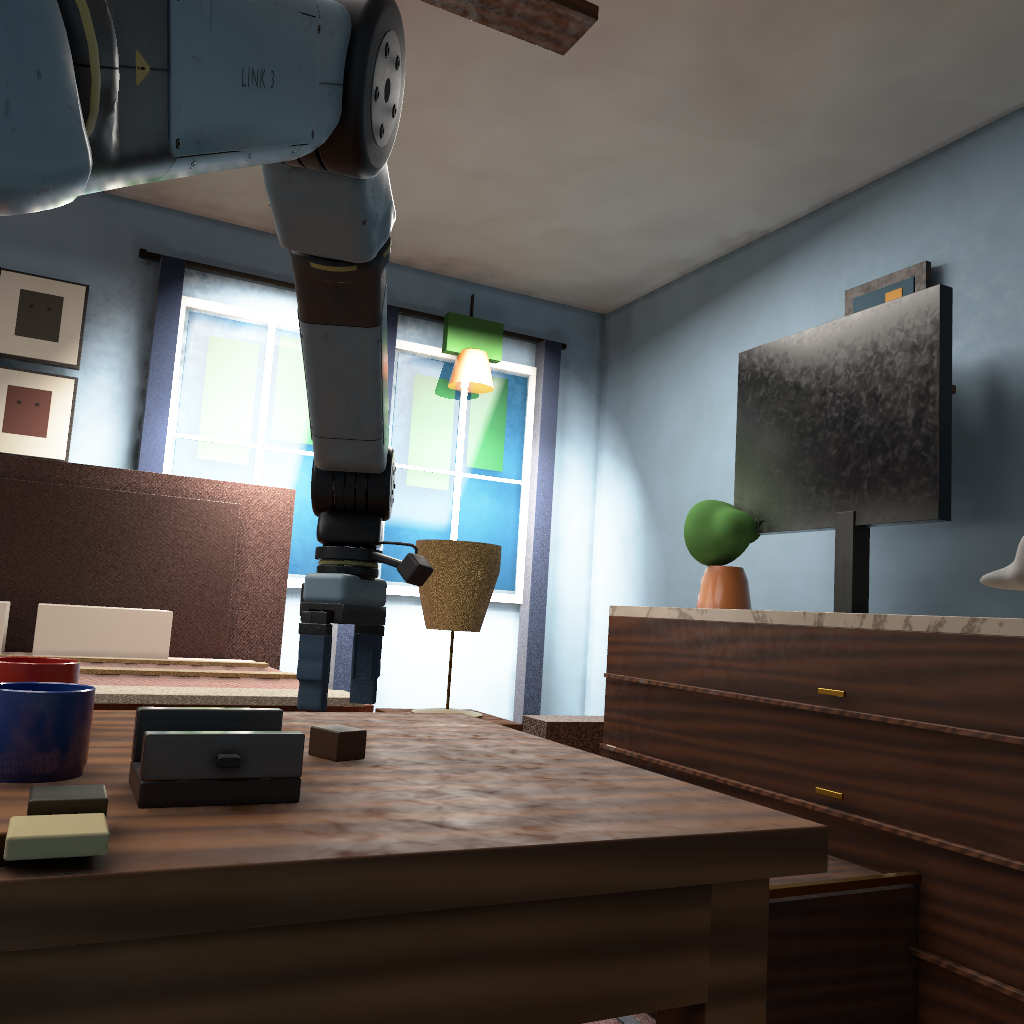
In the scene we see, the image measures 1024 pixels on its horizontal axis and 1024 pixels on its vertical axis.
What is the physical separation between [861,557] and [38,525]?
125.19 inches

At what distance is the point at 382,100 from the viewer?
1.918ft

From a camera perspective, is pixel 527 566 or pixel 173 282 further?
pixel 527 566

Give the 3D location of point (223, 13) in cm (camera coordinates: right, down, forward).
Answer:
(-12.0, -20.7, 37.2)

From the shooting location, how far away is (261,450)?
14.967 ft

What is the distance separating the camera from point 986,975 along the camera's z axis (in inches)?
77.18

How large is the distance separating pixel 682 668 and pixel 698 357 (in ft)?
7.35

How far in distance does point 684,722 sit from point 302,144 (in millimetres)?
2723

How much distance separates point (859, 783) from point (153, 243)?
3.99 meters

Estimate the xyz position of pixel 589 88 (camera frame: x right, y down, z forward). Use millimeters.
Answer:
(283, -1544, 3272)

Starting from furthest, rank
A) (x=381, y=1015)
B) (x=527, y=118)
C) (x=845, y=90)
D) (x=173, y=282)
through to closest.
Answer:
(x=173, y=282)
(x=527, y=118)
(x=845, y=90)
(x=381, y=1015)

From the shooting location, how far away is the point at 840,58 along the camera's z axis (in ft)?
9.89

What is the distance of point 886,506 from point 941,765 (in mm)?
1039

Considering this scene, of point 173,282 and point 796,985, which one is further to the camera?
point 173,282

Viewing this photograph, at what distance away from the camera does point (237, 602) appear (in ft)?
13.23

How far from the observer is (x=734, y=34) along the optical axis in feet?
9.60

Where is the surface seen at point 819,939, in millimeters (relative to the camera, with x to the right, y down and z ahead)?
(677, 942, 1978)

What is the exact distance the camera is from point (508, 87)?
3.30 meters

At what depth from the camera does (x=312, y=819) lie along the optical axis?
1.995 feet

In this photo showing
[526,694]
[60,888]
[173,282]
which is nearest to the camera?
[60,888]

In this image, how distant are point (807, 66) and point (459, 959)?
3249mm

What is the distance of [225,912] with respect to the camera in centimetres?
48.9

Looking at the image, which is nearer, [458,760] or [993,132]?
[458,760]
